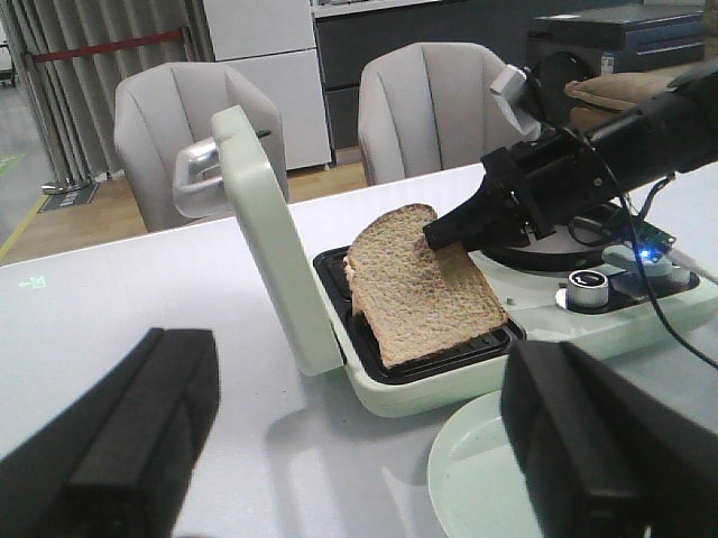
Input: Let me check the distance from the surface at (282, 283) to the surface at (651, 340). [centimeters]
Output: 32.7 centimeters
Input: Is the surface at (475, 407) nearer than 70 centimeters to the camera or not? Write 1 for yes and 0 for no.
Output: 1
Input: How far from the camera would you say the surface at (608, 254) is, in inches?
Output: 19.2 inches
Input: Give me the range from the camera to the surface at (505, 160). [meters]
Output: 0.403 meters
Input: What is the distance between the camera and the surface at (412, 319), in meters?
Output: 0.442 meters
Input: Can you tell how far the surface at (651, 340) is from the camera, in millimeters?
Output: 470 millimeters
